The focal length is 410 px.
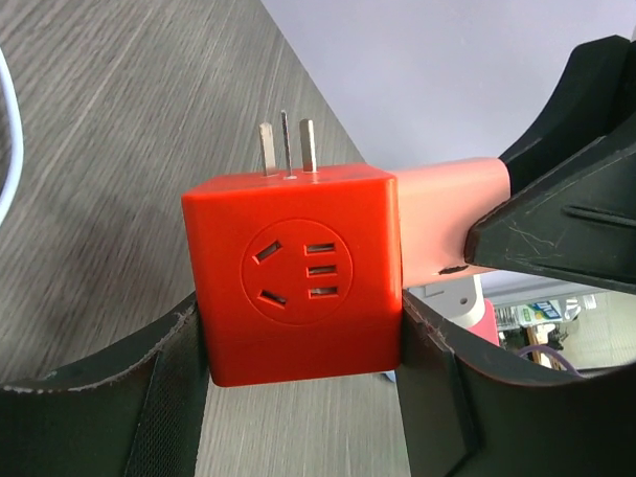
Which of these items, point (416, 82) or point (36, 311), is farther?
point (416, 82)

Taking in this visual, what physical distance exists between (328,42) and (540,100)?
0.756ft

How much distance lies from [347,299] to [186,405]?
0.165ft

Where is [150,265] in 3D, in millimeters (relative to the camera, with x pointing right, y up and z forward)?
(-67, -11, 162)

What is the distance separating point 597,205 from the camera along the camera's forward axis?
0.460 feet

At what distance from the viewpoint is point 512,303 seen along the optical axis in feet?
2.382

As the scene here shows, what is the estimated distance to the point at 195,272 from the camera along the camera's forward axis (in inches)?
4.46

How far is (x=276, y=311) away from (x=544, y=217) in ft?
0.312

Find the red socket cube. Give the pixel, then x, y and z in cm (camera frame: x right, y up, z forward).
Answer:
(295, 285), at (-0.6, -1.3, 11.4)

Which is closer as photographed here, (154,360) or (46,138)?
(154,360)

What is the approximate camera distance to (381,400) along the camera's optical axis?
12.64 inches

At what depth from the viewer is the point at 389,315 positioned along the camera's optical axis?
0.388ft

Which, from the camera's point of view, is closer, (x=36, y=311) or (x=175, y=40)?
(x=36, y=311)

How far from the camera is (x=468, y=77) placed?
40.8 centimetres

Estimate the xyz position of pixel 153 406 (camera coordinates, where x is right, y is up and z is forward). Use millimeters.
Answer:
(-33, -34, 81)

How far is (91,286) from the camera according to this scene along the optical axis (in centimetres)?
13.9

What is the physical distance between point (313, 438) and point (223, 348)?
0.141 metres

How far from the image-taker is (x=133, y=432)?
72 millimetres
